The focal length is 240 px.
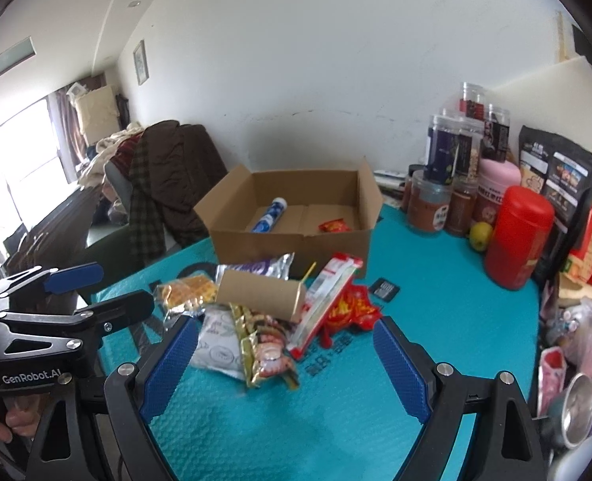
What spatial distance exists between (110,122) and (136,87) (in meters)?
0.757

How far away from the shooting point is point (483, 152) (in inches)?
13.37

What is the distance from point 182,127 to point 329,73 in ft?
2.024

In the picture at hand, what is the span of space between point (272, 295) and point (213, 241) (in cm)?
14.6

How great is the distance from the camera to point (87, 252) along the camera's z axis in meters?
0.747

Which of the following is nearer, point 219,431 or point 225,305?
point 219,431

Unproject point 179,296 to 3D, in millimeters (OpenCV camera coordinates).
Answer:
(-156, 74, 294)

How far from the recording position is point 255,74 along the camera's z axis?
75.3 cm

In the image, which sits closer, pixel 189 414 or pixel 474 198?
pixel 189 414

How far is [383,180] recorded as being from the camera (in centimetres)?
58.2

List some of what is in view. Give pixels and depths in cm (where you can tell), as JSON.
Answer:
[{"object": "red canister", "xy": [519, 238]}, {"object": "white pouch", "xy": [217, 342], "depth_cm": 23.8}, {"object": "open cardboard box", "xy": [290, 239], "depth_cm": 31.9}, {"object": "tan roll", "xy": [260, 293], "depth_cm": 26.1}, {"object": "blue tube", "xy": [269, 215], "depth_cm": 46.6}, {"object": "small red packet", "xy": [334, 226]}]

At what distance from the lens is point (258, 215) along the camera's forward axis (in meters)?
0.534

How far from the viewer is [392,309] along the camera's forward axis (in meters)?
0.301

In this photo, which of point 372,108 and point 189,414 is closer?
point 189,414

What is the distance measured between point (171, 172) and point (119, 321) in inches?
32.36

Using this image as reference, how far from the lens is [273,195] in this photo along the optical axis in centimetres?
54.5

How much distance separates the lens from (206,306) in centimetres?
29.3

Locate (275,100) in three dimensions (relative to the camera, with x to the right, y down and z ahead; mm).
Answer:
(-67, -498, 767)
